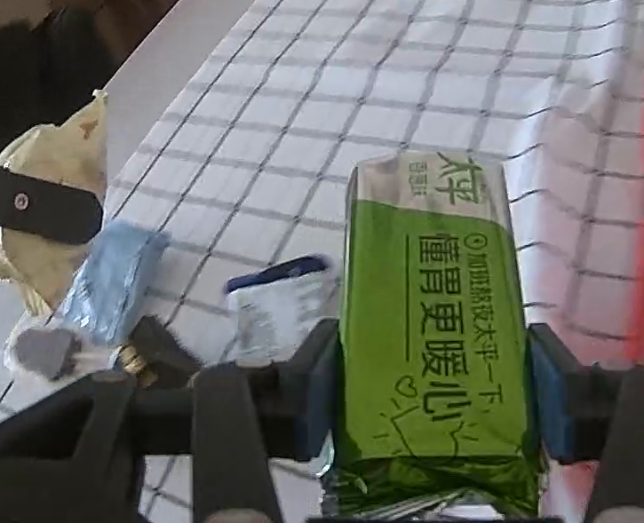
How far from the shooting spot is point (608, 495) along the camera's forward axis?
0.202 ft

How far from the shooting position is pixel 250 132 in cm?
48.8

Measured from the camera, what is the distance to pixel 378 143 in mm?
447

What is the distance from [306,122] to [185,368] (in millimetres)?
219

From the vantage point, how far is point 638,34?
1.424 feet

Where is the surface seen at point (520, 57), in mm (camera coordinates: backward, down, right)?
(-465, -153, 147)

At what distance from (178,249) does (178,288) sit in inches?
1.28

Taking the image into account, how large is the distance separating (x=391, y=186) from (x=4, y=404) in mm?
347

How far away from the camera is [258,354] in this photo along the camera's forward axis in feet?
1.154

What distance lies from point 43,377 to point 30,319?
61 millimetres

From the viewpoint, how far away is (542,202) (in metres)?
0.362

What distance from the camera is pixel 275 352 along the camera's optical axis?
0.348 m

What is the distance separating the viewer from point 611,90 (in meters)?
0.410

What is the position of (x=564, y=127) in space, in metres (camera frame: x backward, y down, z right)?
(-0.397, -0.085, 0.154)

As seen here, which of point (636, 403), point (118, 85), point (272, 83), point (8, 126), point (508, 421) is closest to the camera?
point (636, 403)

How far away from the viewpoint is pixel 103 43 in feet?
2.737

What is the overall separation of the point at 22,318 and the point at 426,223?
37.5 centimetres

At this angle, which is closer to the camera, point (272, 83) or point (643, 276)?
point (643, 276)

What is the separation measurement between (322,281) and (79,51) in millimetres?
615

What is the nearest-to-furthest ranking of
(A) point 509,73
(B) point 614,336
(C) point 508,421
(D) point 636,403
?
(D) point 636,403, (C) point 508,421, (B) point 614,336, (A) point 509,73

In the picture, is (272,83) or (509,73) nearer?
(509,73)

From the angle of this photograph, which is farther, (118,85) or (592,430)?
(118,85)

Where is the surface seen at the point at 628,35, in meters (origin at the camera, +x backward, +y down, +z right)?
(-0.434, -0.167, 0.226)
